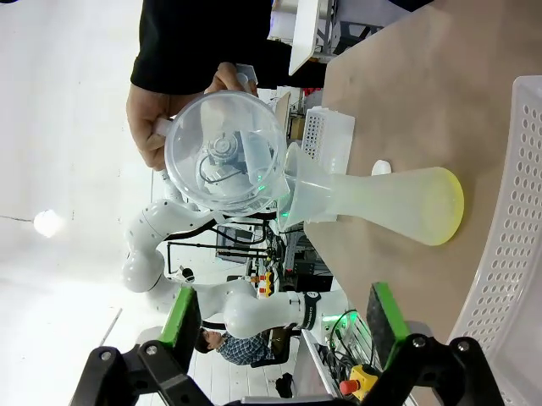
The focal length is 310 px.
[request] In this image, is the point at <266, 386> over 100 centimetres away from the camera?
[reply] yes
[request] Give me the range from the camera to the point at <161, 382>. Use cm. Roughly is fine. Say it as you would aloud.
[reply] eight centimetres
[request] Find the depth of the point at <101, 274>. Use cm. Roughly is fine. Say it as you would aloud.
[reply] four hundred twelve centimetres
